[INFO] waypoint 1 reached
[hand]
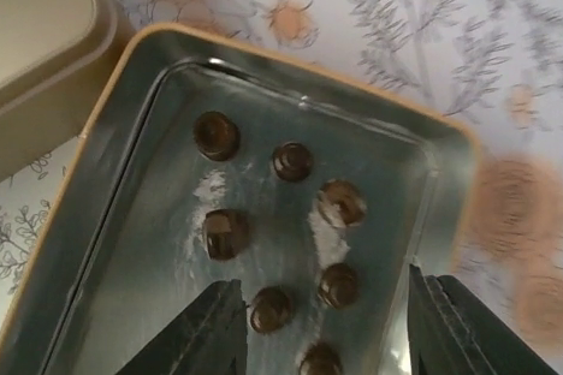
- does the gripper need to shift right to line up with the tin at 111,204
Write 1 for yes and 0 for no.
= 0
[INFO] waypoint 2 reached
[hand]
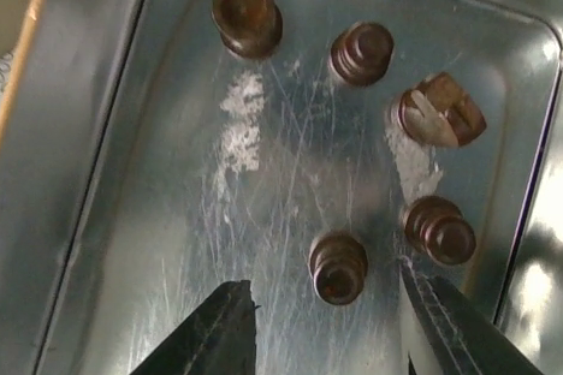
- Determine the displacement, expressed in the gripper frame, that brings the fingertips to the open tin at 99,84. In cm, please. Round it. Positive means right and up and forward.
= [-6, +3, +5]
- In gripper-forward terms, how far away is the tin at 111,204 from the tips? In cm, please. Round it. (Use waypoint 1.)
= 9
